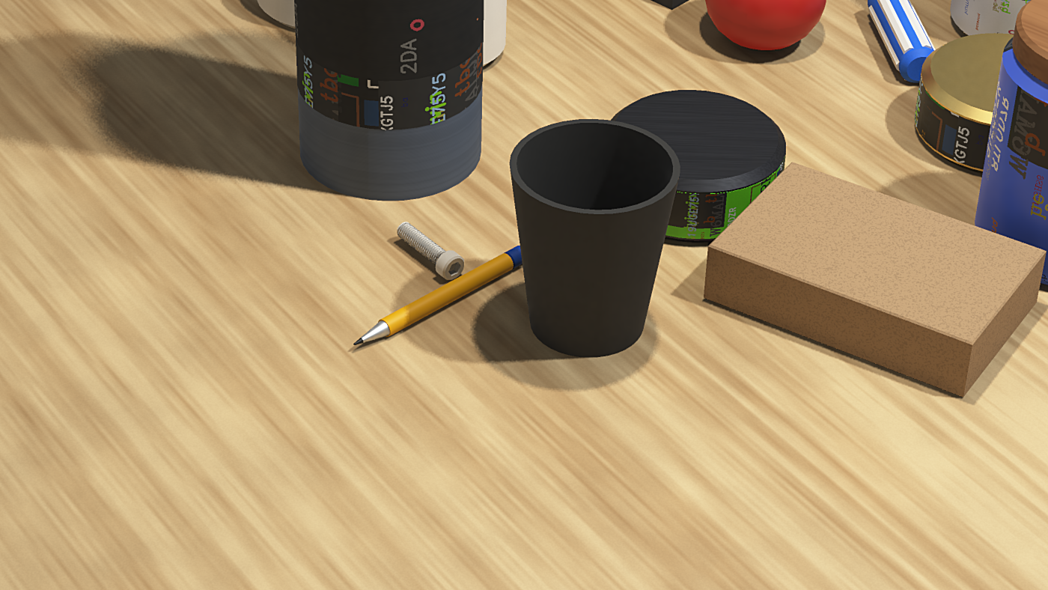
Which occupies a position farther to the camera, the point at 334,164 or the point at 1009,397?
the point at 334,164

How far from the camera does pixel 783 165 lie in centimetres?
111.4

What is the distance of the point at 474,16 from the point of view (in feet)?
3.603

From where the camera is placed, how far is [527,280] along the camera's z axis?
1031 millimetres

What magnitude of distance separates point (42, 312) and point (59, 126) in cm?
15.0

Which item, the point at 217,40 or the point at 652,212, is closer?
the point at 652,212

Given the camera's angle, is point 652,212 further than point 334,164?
No

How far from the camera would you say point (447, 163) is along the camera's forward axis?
112.9cm

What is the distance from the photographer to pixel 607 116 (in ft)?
3.914

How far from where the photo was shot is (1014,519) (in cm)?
96.1

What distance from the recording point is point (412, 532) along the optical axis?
0.946m

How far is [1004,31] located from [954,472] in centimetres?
33.5

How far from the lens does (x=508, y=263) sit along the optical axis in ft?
3.546

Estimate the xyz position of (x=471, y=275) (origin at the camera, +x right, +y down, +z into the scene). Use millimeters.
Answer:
(-23, -9, 1070)

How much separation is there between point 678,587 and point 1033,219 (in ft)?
0.865

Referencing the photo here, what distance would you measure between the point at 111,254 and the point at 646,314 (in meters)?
0.246

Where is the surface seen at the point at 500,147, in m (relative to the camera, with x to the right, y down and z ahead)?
(-0.011, -0.072, 1.168)
